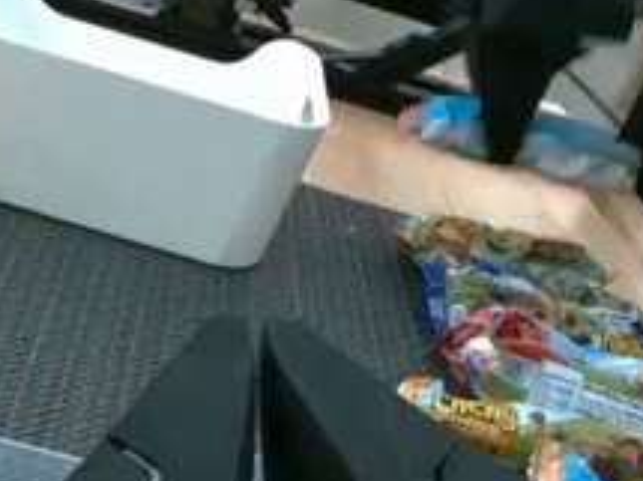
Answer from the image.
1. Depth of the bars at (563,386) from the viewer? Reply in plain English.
I'd estimate 41.4cm.
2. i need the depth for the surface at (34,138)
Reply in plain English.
Depth: 42.6cm.
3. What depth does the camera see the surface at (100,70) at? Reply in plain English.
Depth: 40.7cm.
